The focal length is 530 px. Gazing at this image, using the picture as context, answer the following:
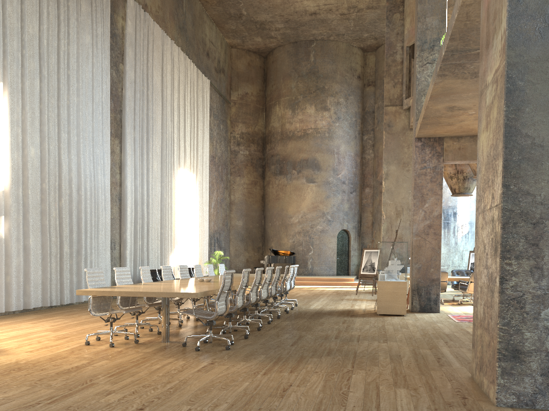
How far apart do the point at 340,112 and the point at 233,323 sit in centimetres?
1883

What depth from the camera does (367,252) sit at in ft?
57.1

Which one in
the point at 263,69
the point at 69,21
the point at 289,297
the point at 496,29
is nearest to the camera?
the point at 496,29

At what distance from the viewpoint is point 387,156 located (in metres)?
19.0

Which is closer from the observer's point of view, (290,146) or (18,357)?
(18,357)

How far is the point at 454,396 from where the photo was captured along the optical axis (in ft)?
14.5

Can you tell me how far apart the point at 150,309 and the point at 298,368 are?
22.5 ft

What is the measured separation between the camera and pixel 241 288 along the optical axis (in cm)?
776

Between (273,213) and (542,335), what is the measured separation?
22.9 meters

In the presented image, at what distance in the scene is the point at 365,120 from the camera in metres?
27.8

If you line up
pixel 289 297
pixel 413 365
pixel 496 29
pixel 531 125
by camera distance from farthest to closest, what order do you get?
pixel 289 297
pixel 413 365
pixel 496 29
pixel 531 125

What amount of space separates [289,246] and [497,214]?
2172cm

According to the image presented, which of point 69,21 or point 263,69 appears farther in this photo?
point 263,69

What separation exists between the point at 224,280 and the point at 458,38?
4.09m

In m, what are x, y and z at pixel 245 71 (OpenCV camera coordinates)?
(-1.47, -6.65, 27.85)

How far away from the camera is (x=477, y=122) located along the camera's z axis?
35.3 ft

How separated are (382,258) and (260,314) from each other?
42.8m

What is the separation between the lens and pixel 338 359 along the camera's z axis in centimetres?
603

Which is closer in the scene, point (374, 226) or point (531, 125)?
point (531, 125)

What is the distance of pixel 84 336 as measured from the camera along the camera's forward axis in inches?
300

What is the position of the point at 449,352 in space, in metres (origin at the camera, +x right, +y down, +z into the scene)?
(2.23, 1.86, 6.61)

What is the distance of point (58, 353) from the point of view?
6209 millimetres

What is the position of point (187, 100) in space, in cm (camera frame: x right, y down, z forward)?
(-327, -388, 2065)
